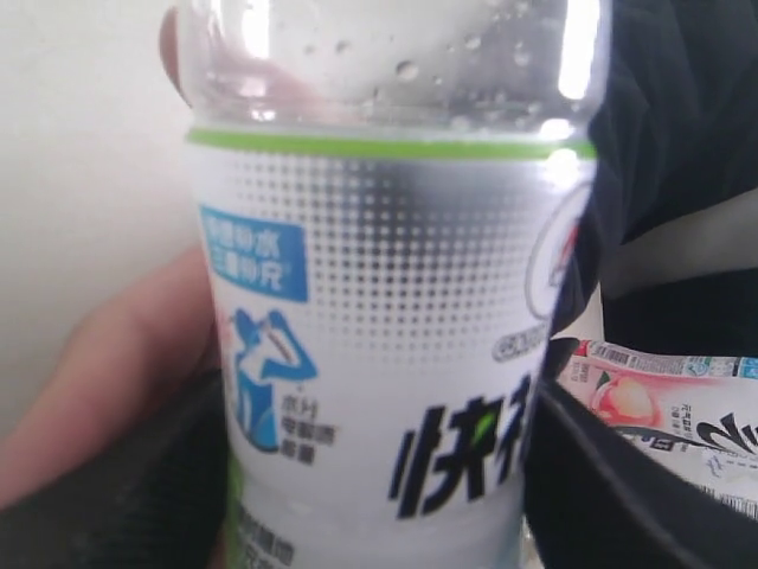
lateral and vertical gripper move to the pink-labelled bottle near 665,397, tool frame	right: 0.204 m, down: 0.169 m
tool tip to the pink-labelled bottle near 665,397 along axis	0.258 m
